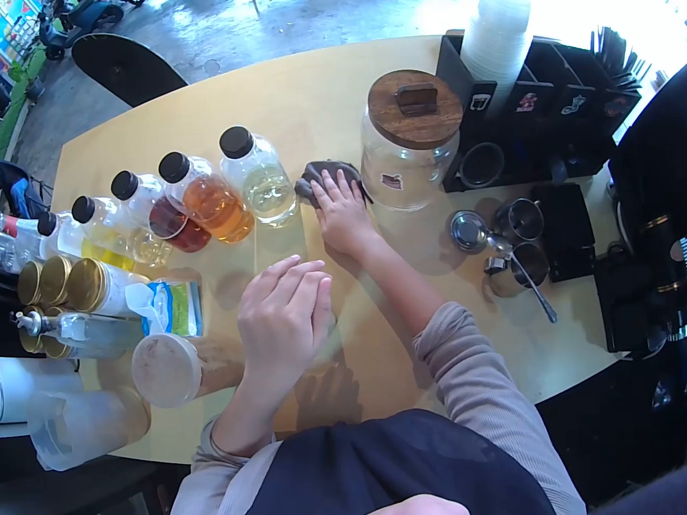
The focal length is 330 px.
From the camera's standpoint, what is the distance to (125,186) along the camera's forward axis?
35.1 cm

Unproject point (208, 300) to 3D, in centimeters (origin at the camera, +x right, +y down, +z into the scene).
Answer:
(-23.7, 7.8, 53.7)

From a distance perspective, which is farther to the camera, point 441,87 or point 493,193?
point 493,193

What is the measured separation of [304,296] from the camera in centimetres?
28.5

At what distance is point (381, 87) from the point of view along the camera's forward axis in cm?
38.7

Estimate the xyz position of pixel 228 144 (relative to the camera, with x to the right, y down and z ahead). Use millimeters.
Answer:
(-135, -136, 354)

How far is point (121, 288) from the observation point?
43.4 centimetres

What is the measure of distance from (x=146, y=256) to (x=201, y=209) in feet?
0.55

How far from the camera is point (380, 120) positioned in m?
0.37

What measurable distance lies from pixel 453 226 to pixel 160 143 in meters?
0.65

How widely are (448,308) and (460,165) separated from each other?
23.3cm

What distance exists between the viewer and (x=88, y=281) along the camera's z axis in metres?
0.38

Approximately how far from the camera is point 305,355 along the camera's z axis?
0.960ft

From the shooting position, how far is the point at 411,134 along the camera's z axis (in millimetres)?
367

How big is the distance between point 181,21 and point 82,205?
396.1 cm

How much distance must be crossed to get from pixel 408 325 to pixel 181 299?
1.205 feet

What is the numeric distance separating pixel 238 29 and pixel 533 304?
335.7 centimetres

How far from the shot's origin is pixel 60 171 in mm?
620

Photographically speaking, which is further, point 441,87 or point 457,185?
point 457,185

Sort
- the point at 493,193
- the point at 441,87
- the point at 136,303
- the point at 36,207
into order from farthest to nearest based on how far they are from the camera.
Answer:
the point at 36,207 > the point at 493,193 > the point at 136,303 > the point at 441,87

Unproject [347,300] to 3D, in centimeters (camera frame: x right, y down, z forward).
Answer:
(0.7, 7.0, 53.0)

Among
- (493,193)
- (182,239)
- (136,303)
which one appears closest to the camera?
(136,303)
